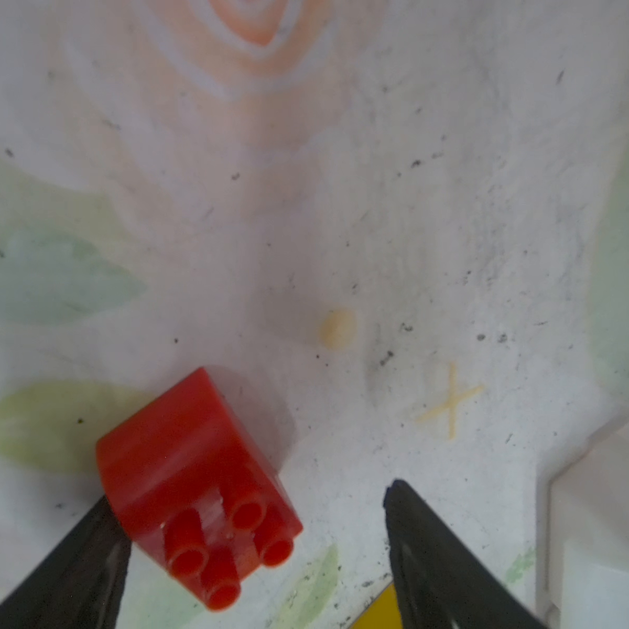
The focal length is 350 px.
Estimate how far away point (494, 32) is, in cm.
9.4
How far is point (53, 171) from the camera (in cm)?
7.0
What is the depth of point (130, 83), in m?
0.07
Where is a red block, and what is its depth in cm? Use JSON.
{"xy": [195, 492], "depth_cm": 8.0}
